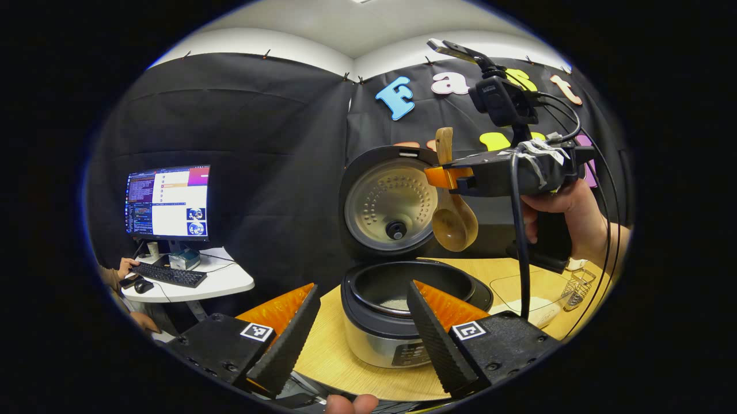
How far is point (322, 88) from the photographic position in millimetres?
870

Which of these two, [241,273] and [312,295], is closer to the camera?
[312,295]

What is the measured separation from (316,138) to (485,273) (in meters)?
1.073

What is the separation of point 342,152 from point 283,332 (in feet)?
3.474

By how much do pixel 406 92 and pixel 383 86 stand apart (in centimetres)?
17.9

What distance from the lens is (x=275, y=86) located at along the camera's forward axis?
2.197 ft

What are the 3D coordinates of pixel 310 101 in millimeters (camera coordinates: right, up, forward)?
(-322, 695, 842)

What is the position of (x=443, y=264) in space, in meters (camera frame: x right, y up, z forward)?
(0.152, -0.128, 0.327)

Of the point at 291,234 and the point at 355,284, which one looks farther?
the point at 291,234

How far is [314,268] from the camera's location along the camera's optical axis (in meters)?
0.940

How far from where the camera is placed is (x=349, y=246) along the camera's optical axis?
33.8 centimetres

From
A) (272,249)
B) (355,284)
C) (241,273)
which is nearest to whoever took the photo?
(355,284)

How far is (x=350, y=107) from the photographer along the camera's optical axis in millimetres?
1017

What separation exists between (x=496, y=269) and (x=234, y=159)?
1221 mm

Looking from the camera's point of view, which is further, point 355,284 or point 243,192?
point 243,192

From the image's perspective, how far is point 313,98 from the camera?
0.849 meters

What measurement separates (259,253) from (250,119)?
0.754 meters

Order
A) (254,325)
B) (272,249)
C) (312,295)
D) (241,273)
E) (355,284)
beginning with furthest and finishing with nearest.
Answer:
(272,249) → (241,273) → (355,284) → (312,295) → (254,325)

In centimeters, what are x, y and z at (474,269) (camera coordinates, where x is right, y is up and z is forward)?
(41.0, -26.6, 57.2)

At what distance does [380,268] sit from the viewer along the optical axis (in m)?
0.330

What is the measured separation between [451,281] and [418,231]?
13.5 cm

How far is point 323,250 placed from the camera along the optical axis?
38.10 inches

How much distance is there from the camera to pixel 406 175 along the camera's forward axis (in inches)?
11.64
